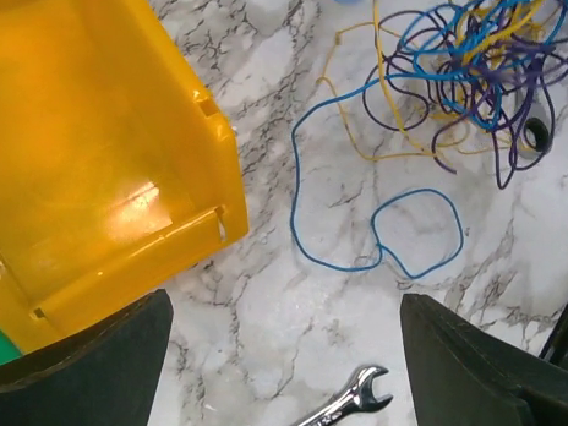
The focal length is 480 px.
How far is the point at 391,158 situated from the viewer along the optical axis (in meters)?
0.337

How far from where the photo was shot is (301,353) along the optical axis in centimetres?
28.6

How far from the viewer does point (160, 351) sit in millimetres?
137

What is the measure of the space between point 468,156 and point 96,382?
12.98 inches

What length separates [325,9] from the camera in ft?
1.133

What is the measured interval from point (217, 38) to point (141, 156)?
9.3cm

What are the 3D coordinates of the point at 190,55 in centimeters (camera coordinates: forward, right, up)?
(30.4, -5.7, 9.6)

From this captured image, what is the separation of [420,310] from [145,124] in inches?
8.09

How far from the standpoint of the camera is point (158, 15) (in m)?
0.303

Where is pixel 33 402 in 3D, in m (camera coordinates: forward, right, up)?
(0.073, -0.039, -0.029)

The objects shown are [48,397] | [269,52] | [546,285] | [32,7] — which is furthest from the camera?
[546,285]

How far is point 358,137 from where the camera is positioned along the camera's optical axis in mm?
332

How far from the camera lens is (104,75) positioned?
0.281 metres

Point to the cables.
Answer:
(464,58)

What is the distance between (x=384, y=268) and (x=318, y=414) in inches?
4.05

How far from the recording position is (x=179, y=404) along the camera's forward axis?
0.257 meters

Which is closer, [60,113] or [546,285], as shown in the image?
[60,113]
